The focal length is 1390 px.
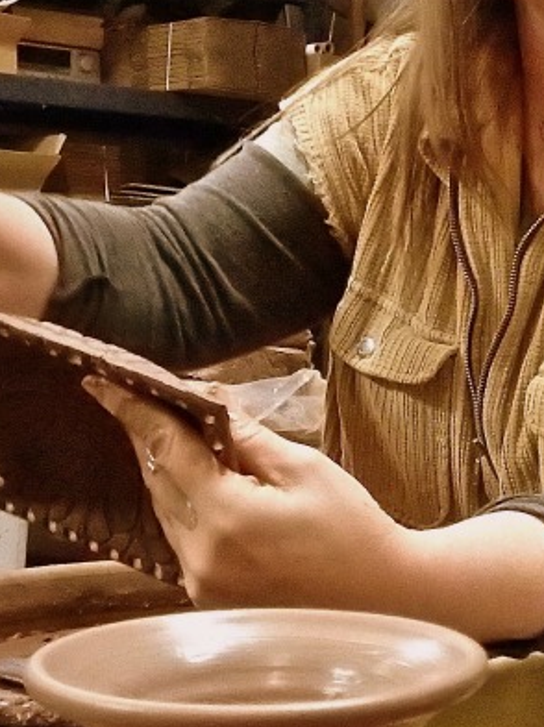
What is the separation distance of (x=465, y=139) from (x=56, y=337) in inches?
20.4

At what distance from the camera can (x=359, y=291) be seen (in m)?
1.08

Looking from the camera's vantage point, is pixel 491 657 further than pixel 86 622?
No

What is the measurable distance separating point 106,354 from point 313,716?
0.19m

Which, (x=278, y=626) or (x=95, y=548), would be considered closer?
(x=278, y=626)

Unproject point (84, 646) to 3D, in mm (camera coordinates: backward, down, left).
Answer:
(-477, 97, 64)

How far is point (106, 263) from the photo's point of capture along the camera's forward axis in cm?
104

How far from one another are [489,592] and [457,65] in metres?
0.45

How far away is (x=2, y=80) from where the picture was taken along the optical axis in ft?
2.32

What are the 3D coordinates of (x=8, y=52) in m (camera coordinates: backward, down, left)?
(-0.73, -0.16, 0.14)

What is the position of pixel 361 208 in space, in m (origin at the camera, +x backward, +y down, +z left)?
(-1.14, -0.13, -0.07)

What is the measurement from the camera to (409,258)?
1.05 meters

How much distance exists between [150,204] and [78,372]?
0.50 metres

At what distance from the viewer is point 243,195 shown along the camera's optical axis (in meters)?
1.14

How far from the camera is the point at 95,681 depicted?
0.45 metres

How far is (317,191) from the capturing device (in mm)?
1139

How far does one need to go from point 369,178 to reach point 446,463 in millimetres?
245

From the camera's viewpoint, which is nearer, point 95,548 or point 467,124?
point 95,548

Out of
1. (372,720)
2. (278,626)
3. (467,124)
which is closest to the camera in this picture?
(372,720)

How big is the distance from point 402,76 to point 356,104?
8 centimetres

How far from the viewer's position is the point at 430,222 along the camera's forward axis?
104cm

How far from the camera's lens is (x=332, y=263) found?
119 cm

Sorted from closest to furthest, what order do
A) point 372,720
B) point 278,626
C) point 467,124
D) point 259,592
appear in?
1. point 372,720
2. point 278,626
3. point 259,592
4. point 467,124
